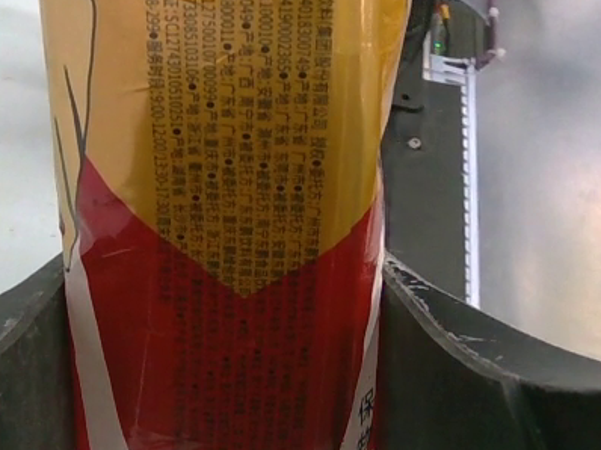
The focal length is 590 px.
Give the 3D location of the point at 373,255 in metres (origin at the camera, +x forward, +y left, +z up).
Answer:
(0.100, -0.012, -0.005)

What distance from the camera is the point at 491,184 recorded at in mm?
477

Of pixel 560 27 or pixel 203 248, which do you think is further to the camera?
pixel 560 27

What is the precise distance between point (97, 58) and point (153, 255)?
31 mm

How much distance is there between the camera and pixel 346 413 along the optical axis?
11.0 cm

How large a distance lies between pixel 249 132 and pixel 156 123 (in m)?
0.01

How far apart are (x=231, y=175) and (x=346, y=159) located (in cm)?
1.7

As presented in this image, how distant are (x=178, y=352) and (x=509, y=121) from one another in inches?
18.40

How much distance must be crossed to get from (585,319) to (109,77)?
443mm

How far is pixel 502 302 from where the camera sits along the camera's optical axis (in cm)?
43.8

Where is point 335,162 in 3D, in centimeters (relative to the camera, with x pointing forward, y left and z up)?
(8.6, -0.5, 0.9)

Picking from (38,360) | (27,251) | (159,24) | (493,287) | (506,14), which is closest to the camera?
(159,24)

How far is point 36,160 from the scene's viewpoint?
15.83 inches

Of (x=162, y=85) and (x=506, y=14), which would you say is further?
(x=506, y=14)

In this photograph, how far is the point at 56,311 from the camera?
0.10 m

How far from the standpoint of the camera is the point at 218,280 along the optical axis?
9.2 centimetres

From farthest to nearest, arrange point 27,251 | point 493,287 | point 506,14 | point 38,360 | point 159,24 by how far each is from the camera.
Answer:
point 506,14 → point 493,287 → point 27,251 → point 38,360 → point 159,24

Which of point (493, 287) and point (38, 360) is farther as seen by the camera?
point (493, 287)

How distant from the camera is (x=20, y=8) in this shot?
44.9 centimetres

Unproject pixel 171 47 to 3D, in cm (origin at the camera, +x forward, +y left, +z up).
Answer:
(7.8, 1.8, 2.4)

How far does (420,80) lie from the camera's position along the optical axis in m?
0.50

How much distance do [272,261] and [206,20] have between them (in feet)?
0.12

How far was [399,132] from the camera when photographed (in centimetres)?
47.6
